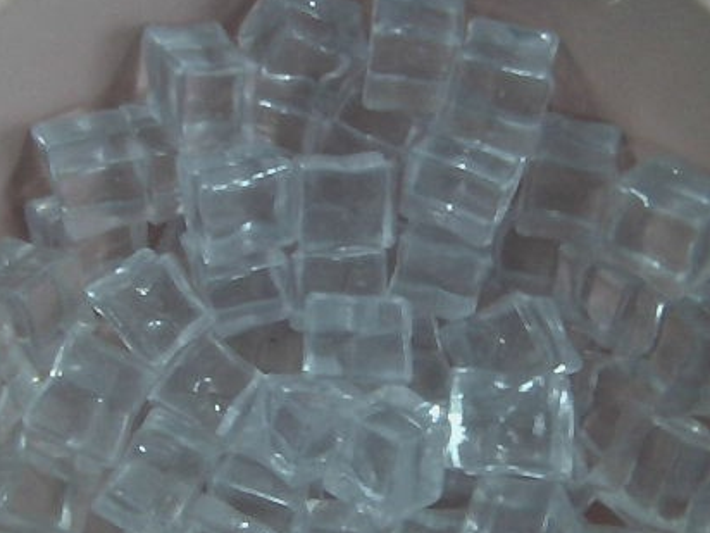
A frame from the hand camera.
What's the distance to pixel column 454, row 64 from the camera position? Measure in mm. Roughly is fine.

188 mm

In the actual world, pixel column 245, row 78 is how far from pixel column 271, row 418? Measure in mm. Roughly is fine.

80 mm

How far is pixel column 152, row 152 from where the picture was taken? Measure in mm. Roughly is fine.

188 mm

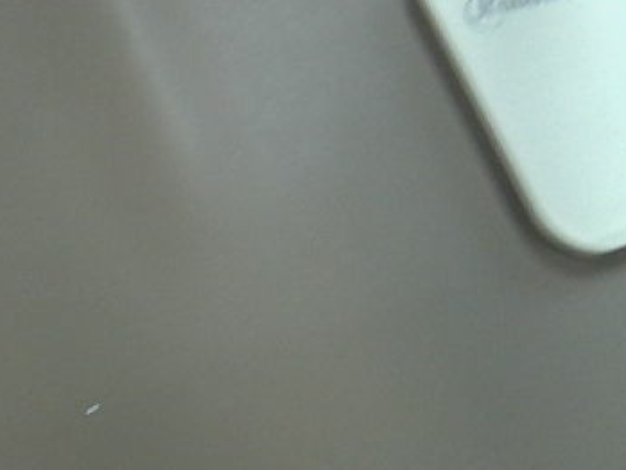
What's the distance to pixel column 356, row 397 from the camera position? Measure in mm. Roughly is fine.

414 mm

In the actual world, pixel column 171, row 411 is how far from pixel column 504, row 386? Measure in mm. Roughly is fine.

174 mm

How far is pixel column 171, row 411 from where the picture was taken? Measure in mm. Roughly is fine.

384 mm

